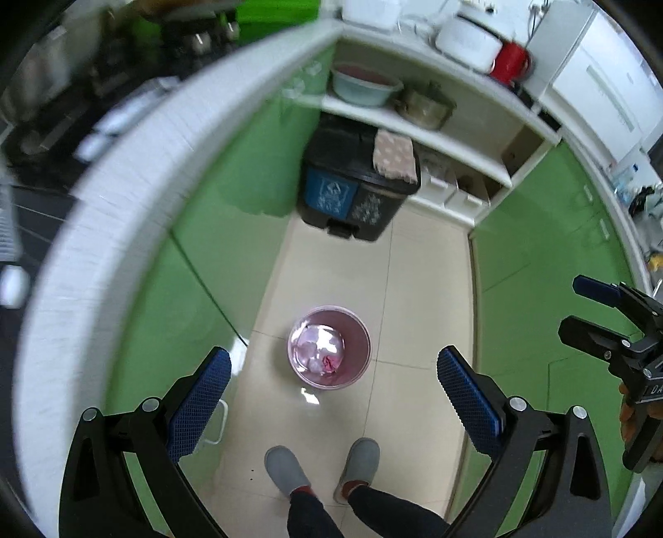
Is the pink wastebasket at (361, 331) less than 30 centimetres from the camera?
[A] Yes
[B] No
B
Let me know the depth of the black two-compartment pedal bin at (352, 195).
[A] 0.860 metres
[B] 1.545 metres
A
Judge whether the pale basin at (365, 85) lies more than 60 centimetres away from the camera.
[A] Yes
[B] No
A
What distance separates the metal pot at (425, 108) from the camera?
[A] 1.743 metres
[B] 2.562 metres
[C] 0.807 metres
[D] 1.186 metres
C
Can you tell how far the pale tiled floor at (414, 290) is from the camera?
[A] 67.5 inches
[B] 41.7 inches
B
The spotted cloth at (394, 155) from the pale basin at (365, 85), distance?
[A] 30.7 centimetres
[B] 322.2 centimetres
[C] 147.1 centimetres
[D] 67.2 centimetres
A
